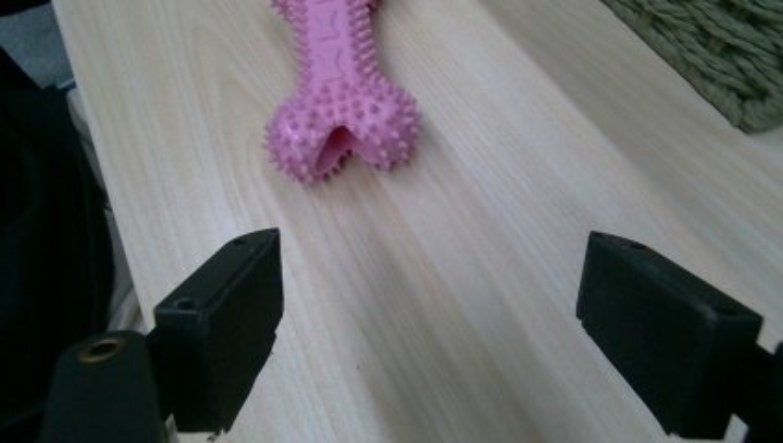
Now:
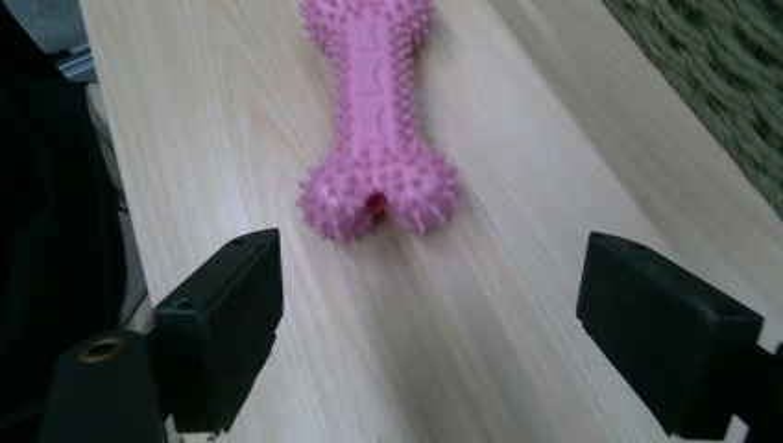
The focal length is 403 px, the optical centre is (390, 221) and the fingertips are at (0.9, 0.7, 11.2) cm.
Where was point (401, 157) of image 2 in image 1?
[360, 90]
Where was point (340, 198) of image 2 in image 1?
[303, 131]
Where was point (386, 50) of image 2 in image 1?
[342, 1]
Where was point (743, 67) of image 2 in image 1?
out of view
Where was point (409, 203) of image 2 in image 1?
[368, 130]
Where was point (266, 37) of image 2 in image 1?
[232, 12]
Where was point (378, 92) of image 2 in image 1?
[335, 36]
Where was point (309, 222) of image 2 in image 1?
[276, 161]
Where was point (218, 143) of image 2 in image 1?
[189, 110]
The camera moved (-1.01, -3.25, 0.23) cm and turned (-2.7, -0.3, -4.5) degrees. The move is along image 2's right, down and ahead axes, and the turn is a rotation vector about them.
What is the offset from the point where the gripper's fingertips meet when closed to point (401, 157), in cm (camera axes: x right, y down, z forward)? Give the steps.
Same point in image 1: (360, 90)
Lens distortion: small
Without the rotation = (360, 90) rotated by (2.7, 0.3, 4.5) degrees = (373, 67)
Shift in y = 67 - 157 = -90 px
Pixels from centre = 67 - 221 = -154 px
Depth = (focal length * move down - pixels from centre * move ahead) / shift = (403 * (-3.25) - (-154) * 0.23) / (-90) = (-1309.75 - (-35.42)) / (-90) = -1274.33 / (-90) = 14.2 cm
Right of the camera = (x - centre x) * depth / focal length = (401 - 390) * 14.2 / 403 = 0.4 cm
Down from the camera = (y - centre y) * depth / focal length = (157 - 221) * 14.2 / 403 = -2.3 cm
From the fingertips = (right, down, depth) - fingertips = (0.4, -2.3, 14.2) - (0.9, 0.7, 11.2) = (-0.5, -3.0, 3.0) cm
If I closed now, would that point be between the fingertips? no
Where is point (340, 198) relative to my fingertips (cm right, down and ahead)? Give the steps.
Same point in image 1: (303, 131)
Lens distortion: small
Without the rotation = (303, 131) rotated by (2.7, 0.3, 4.5) degrees = (312, 104)
Shift in y = 104 - 198 = -94 px
Pixels from centre = 104 - 221 = -117 px
Depth = (focal length * move down - pixels from centre * move ahead) / shift = (403 * (-3.25) - (-117) * 0.23) / (-94) = (-1309.75 - (-26.91)) / (-94) = -1282.84 / (-94) = 13.6 cm
Right of the camera = (x - centre x) * depth / focal length = (340 - 390) * 13.6 / 403 = -1.7 cm
Down from the camera = (y - centre y) * depth / focal length = (198 - 221) * 13.6 / 403 = -0.8 cm
From the fingertips = (right, down, depth) - fingertips = (-1.7, -0.8, 13.6) - (0.9, 0.7, 11.2) = (-2.6, -1.5, 2.4) cm
If I closed now, would that point be between the fingertips? no
